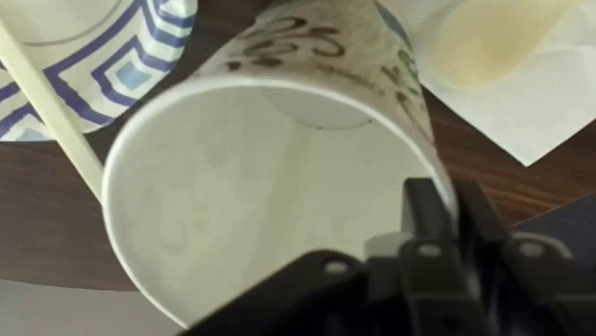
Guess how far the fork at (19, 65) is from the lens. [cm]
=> Roughly 24.0 cm from the viewpoint.
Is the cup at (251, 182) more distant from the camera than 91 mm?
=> Yes.
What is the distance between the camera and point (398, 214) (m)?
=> Maybe 0.204 m.
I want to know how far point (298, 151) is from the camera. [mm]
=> Estimated at 249 mm.
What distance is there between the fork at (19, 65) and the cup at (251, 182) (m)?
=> 0.096 m or so.
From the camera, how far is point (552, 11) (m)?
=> Roughly 0.230 m from the viewpoint.
